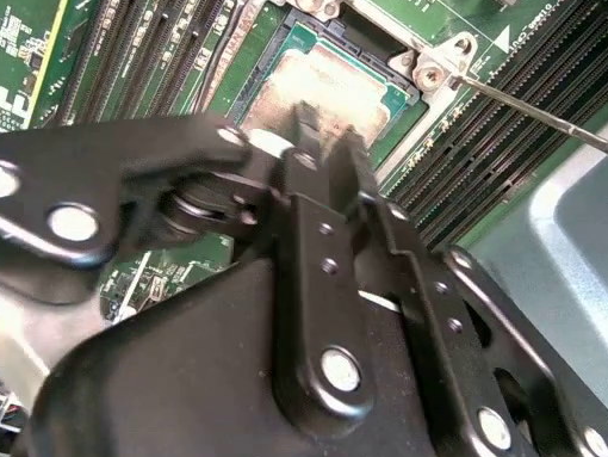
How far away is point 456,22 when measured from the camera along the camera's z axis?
0.150m

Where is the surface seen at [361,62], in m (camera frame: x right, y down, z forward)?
(0.019, -0.054, 0.153)

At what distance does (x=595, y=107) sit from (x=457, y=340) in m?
0.125

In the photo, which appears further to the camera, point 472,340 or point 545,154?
point 545,154

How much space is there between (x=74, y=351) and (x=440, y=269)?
0.080 meters

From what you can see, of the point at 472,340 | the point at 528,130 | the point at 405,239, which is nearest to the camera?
the point at 472,340

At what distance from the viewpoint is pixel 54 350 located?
0.065 metres

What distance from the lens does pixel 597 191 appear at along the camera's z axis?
6.75 inches

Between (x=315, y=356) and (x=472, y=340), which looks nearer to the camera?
(x=315, y=356)

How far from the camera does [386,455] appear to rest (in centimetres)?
7.0

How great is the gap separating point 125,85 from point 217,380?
0.123 metres

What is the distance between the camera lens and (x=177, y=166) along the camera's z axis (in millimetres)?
98

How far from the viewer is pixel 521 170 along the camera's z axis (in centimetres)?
18.3

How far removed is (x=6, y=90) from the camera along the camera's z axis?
0.159m

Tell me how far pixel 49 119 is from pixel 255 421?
0.463 feet

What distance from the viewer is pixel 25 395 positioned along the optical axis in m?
0.064

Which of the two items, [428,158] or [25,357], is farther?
[428,158]

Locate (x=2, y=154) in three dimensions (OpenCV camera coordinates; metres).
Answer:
(-0.048, -0.012, 0.073)

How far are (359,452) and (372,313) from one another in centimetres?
3.2

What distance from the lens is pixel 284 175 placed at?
113 millimetres

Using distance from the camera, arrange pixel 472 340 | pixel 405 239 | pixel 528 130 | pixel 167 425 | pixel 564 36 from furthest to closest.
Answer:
pixel 528 130 → pixel 564 36 → pixel 405 239 → pixel 472 340 → pixel 167 425

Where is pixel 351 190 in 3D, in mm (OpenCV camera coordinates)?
(13, -11, 134)

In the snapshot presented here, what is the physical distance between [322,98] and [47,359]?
0.390ft
